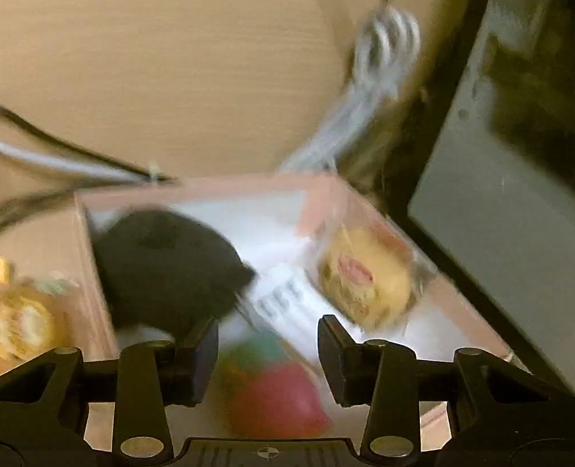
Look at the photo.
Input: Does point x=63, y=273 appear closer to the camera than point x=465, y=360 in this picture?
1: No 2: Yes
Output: 1
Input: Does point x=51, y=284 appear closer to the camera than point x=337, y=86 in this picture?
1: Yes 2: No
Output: 1
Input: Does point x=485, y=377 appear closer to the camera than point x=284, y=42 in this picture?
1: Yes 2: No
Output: 1
